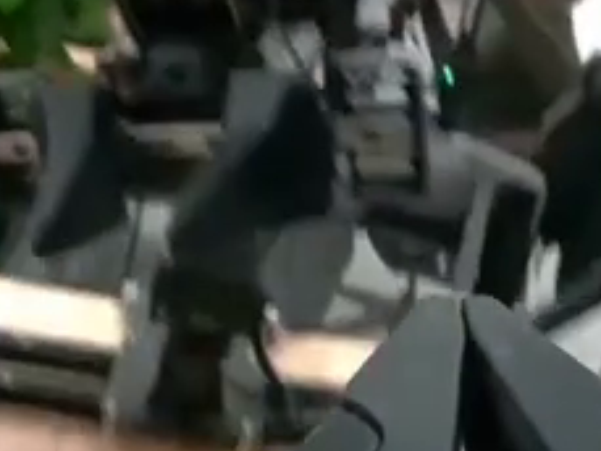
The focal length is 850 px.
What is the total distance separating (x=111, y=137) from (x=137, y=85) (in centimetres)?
2.4

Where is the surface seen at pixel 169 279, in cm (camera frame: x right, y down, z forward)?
(-9.9, 4.1, 66.9)

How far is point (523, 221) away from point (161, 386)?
0.437 metres

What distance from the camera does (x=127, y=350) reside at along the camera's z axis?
2.456 feet

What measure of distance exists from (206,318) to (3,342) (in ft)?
0.610

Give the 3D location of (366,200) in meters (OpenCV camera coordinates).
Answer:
(0.027, -0.010, 0.340)

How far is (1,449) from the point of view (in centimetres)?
65.2

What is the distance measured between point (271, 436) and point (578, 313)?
27.1 centimetres

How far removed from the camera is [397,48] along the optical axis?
1.139ft

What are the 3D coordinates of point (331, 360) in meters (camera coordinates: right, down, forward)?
(0.030, 0.122, 0.780)

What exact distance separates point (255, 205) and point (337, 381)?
44.5 cm

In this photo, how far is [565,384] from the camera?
0.077 metres

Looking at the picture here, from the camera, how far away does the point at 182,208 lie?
0.355 m

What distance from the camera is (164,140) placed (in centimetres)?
35.4

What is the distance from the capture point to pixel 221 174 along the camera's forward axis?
0.336 m

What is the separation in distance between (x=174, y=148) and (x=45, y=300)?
0.517 metres

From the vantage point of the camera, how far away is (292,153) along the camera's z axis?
0.337 meters

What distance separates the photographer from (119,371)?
2.381 feet
